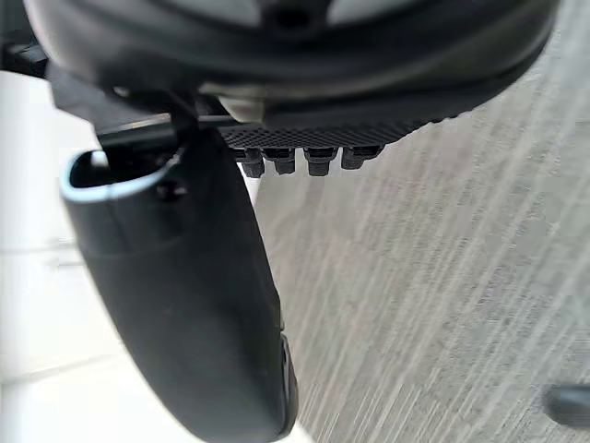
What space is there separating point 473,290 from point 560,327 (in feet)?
0.480

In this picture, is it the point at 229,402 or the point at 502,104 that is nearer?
the point at 229,402

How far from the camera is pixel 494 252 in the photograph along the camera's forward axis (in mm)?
564

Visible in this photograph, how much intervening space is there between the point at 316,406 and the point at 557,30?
3.601 feet

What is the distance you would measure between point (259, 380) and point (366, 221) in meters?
0.728

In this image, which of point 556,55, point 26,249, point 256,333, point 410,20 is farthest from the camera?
point 26,249

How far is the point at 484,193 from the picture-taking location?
57.4 cm

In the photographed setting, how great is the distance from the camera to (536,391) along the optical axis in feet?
1.690

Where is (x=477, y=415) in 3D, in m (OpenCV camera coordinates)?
(0.378, 0.405, 0.585)

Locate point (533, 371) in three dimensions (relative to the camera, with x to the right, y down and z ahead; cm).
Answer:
(44.4, 27.8, 52.0)

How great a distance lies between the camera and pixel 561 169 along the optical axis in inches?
19.28

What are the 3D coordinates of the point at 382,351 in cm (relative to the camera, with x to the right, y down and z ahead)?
(22.1, 33.5, 73.7)

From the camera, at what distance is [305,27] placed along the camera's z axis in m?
0.038

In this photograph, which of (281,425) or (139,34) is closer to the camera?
(139,34)

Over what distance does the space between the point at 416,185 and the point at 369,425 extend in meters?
0.663

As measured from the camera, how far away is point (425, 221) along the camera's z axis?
0.656 metres

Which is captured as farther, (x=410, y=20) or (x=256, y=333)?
(x=256, y=333)

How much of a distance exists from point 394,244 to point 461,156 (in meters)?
0.249

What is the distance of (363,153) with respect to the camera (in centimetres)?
11.4

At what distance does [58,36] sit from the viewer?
0.135 ft

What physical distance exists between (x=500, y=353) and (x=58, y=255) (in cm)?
105.3

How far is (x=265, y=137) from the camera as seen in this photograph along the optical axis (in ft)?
0.239

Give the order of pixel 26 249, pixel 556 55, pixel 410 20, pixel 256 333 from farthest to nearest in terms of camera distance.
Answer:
pixel 26 249 → pixel 556 55 → pixel 256 333 → pixel 410 20
